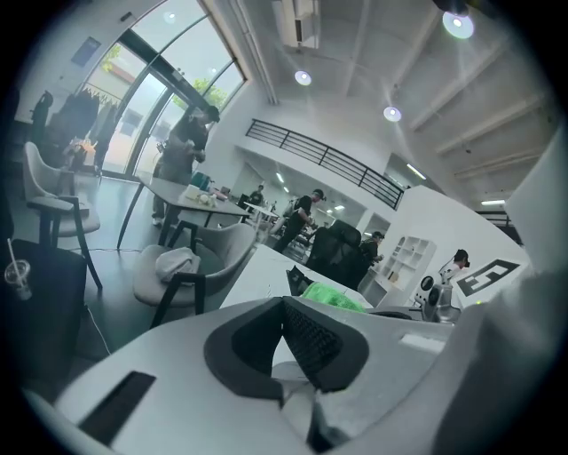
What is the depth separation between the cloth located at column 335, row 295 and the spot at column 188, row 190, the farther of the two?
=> 71 centimeters
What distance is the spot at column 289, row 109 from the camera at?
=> 397 centimeters
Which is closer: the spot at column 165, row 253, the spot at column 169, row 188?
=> the spot at column 165, row 253
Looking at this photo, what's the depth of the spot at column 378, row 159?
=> 365 centimeters
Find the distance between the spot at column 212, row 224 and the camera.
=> 277 centimeters
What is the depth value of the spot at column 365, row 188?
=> 376 centimeters
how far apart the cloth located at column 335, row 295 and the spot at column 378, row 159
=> 533 centimeters
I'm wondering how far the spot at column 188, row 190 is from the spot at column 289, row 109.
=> 527 centimeters
